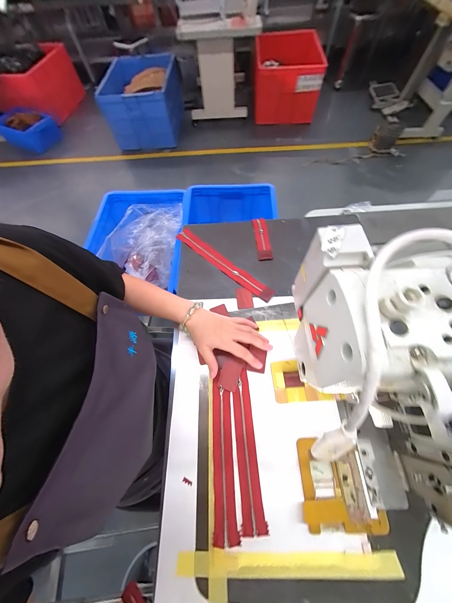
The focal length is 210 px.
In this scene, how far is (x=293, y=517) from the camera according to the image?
1.020 feet

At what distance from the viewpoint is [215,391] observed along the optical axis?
0.389m

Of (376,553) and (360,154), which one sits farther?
(360,154)

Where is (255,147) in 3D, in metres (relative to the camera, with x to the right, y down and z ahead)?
(0.297, -1.535, 2.130)

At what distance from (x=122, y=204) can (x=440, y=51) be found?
2.542 meters

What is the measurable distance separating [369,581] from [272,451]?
0.181m

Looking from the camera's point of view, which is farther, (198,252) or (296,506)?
(198,252)

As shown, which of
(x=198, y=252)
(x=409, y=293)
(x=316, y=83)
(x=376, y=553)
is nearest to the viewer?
(x=409, y=293)

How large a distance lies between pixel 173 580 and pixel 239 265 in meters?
0.516

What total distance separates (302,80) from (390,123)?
83.6 cm

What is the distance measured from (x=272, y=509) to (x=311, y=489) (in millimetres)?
65

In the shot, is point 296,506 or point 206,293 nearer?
point 296,506

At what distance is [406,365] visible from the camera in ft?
0.512

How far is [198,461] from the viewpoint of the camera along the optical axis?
0.349 metres

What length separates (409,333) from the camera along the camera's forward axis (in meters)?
0.158

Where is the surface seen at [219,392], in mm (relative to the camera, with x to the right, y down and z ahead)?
(-12, 166, 388)

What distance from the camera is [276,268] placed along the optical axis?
0.504 m

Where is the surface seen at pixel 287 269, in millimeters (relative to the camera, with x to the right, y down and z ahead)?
(143, -74, 497)

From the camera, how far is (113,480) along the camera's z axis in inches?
10.18

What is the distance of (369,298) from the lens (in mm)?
171

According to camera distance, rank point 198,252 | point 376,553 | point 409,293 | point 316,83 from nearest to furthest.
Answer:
point 409,293 → point 376,553 → point 198,252 → point 316,83

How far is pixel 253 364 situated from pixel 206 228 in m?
0.383

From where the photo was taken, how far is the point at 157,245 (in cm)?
70.7
